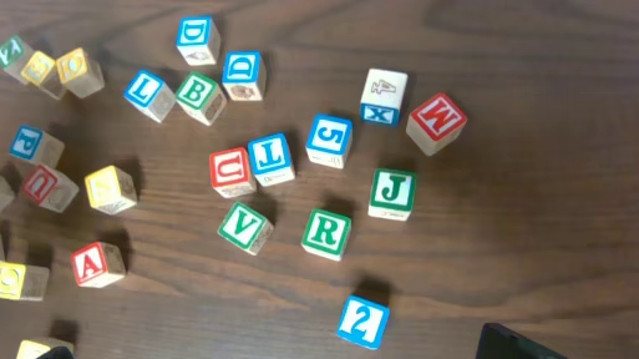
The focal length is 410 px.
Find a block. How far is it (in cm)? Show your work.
Position in the image: (385, 85)
Edges: (377, 122), (387, 71)
Size in pixels = sqrt((387 - 377)^2 + (122 - 71)^2) = 52 px
Real size: about 4.0 cm
Depth = focal length * real size / size in pixels = 410 * 4.0 / 52 = 31.5 cm
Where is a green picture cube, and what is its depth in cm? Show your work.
Position in the image: (394, 182)
Edges: (372, 191), (412, 197)
Size in pixels = sqrt((412 - 372)^2 + (197 - 191)^2) = 40 px
Real size: about 2.9 cm
Depth = focal length * real size / size in pixels = 410 * 2.9 / 40 = 29.7 cm
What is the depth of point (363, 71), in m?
0.352
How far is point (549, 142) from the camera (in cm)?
30.6
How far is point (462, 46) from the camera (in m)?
0.337
